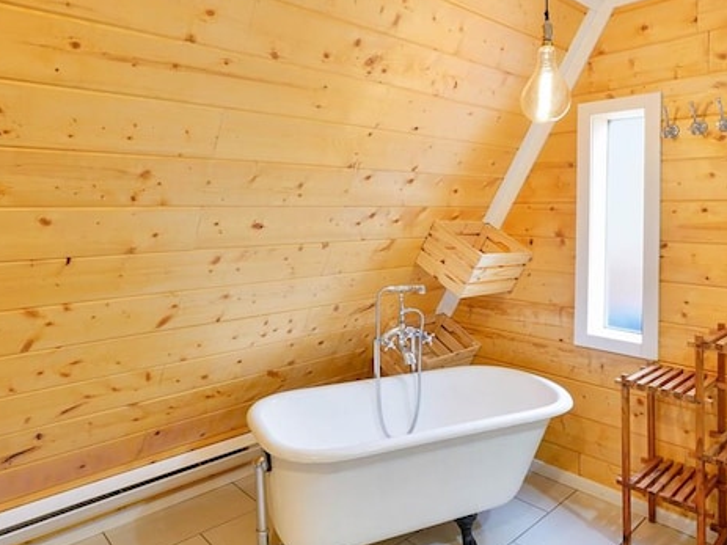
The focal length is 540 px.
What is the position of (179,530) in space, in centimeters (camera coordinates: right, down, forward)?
(-82, 116, 258)

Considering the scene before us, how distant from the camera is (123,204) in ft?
5.72

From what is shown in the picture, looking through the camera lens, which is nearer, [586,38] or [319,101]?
[319,101]

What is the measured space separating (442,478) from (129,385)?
1.31 metres

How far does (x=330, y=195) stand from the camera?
2.15m

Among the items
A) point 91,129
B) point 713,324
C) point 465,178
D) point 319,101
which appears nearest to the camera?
point 91,129

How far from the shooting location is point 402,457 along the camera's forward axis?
2.02m

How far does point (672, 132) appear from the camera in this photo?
215cm

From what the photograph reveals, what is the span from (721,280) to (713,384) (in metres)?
0.42

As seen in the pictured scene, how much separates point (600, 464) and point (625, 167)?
1.46 metres

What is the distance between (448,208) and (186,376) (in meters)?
1.43

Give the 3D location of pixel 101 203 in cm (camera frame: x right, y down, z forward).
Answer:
(-80, -21, 170)

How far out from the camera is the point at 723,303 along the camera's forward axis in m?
2.11

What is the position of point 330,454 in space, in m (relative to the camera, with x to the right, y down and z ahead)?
(-0.11, 0.61, 1.86)

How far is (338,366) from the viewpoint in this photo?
3.13m

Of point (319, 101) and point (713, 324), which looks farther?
point (713, 324)

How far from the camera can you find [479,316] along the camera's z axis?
3160mm

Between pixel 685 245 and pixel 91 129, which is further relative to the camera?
pixel 685 245

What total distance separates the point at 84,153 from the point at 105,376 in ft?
3.23

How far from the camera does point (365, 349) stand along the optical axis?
3.15 m

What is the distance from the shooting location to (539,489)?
2.76 meters

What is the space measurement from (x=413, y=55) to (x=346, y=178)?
0.53m

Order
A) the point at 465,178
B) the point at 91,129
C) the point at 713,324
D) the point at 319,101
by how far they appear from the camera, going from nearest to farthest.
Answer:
the point at 91,129 → the point at 319,101 → the point at 713,324 → the point at 465,178
